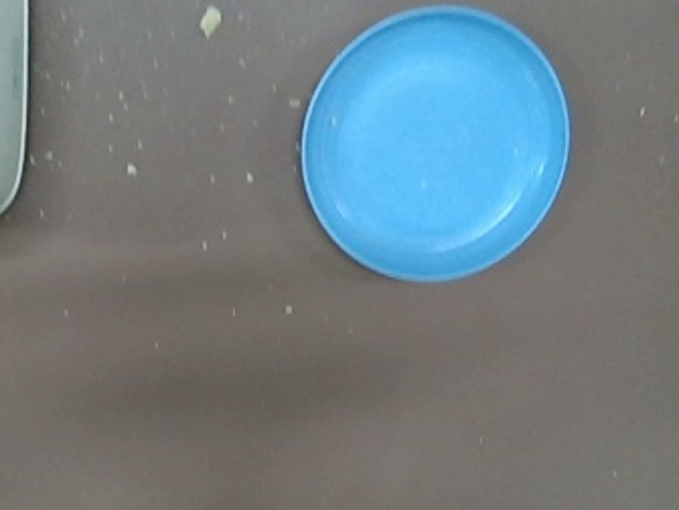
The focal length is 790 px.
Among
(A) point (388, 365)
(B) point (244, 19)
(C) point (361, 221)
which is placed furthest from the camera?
(A) point (388, 365)

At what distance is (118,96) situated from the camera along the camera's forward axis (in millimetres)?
567

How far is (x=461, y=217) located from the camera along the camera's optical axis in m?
0.62

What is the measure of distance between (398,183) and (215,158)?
0.14 m

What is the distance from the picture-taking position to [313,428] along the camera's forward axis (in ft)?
2.15

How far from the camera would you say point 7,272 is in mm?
585

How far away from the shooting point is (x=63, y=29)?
0.55 metres

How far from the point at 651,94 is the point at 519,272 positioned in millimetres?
165

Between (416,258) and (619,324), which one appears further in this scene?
(619,324)

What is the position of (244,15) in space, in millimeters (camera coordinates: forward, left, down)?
(568, 69, -172)

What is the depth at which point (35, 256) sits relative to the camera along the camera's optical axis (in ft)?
1.92

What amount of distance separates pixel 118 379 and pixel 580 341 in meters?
0.38

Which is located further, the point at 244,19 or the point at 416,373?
the point at 416,373

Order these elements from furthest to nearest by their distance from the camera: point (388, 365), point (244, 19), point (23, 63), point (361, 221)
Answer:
point (388, 365)
point (361, 221)
point (244, 19)
point (23, 63)

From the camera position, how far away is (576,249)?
2.132ft

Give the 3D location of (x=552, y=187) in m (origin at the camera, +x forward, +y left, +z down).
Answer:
(0.612, -0.158, -0.050)

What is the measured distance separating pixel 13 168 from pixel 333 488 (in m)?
0.37

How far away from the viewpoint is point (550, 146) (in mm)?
611

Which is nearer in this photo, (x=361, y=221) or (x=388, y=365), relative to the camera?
(x=361, y=221)

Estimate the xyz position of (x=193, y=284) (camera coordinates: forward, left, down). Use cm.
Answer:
(60.9, 11.5, 2.3)

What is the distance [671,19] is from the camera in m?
0.62

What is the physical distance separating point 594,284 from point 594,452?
153mm

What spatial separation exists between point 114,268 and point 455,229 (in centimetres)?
26.6
